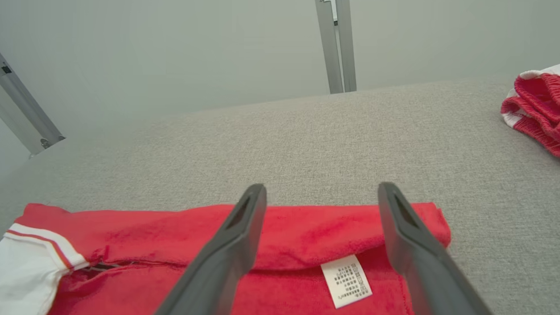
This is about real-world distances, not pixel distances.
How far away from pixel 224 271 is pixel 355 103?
37.5 cm

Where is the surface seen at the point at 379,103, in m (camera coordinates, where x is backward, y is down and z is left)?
(-0.390, -0.077, -0.140)

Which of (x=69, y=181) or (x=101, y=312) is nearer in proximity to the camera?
(x=101, y=312)

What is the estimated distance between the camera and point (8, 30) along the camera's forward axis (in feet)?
2.788

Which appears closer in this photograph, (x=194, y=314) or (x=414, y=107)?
(x=194, y=314)

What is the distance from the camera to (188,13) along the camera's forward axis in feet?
2.402

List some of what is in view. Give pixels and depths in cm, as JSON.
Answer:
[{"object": "label", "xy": [347, 282], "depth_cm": 18.1}]

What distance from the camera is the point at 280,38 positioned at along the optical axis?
0.723 metres

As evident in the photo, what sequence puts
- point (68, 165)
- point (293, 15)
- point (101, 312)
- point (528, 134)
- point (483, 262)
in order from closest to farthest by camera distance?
point (483, 262) → point (101, 312) → point (528, 134) → point (68, 165) → point (293, 15)

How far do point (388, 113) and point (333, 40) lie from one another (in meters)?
0.419

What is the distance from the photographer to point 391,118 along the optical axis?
33.9cm

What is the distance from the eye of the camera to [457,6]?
0.594 m

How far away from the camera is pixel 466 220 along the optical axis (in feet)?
0.656

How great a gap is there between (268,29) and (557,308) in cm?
73.2

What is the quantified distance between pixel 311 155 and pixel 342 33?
495 mm

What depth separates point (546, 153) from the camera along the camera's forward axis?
229mm

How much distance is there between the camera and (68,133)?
1054mm

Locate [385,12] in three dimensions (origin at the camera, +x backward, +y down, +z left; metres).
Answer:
(-0.638, -0.337, -0.244)
